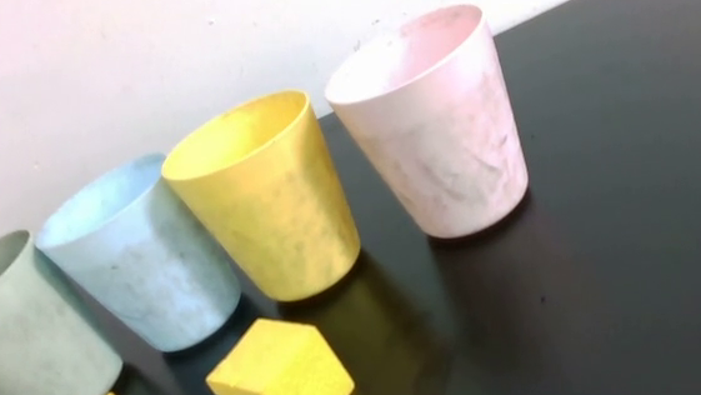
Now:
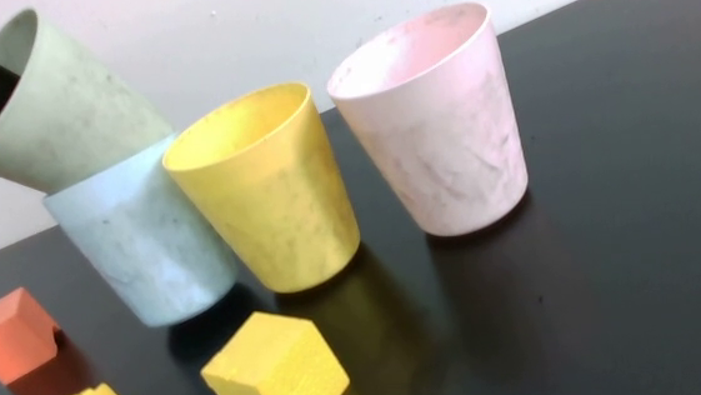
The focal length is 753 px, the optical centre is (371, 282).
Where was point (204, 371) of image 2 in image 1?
[209, 379]
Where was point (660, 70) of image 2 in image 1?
[658, 66]
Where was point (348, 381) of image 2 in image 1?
[352, 386]
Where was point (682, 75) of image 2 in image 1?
[680, 70]
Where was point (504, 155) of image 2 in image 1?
[503, 155]
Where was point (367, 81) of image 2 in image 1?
[365, 85]
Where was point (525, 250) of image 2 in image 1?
[526, 250]
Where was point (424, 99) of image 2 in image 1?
[421, 102]
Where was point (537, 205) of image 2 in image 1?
[538, 203]
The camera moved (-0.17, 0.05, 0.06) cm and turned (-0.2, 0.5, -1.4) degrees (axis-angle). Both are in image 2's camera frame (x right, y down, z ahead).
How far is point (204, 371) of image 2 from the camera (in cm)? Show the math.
In image 1: (209, 379)
Lens distortion: small
Corrected for the turn = (209, 379) rotated by (0.2, -0.5, 1.4) degrees = (200, 372)
Parallax in x = 200 - 204 = -4 px, too small to triangulate
Depth by eye ≈ 27.3 cm
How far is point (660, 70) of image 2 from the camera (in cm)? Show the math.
In image 1: (658, 66)
Lens distortion: small
Corrected for the turn = (658, 66) rotated by (0.2, -0.5, 1.4) degrees = (656, 71)
Parallax in x = 656 - 660 = -4 px, too small to triangulate
Depth by eye ≈ 35.2 cm
